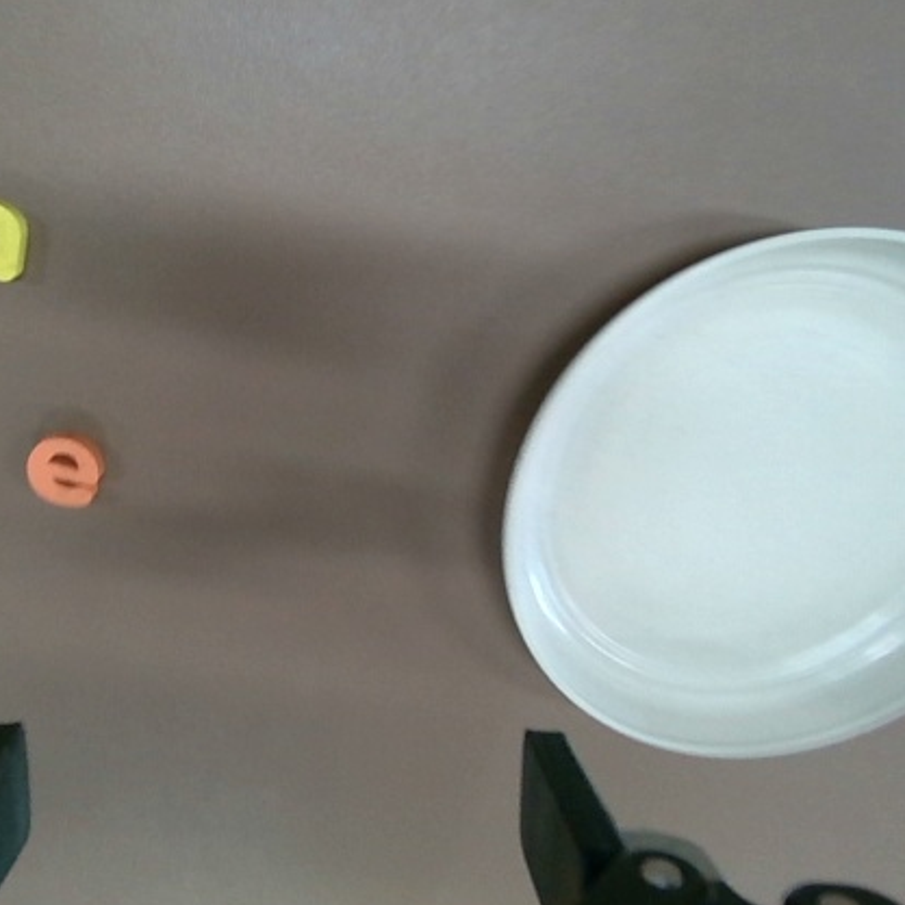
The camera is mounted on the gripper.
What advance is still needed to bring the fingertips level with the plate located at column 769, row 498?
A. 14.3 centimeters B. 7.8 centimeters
A
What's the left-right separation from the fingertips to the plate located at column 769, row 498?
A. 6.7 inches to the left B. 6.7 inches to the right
B
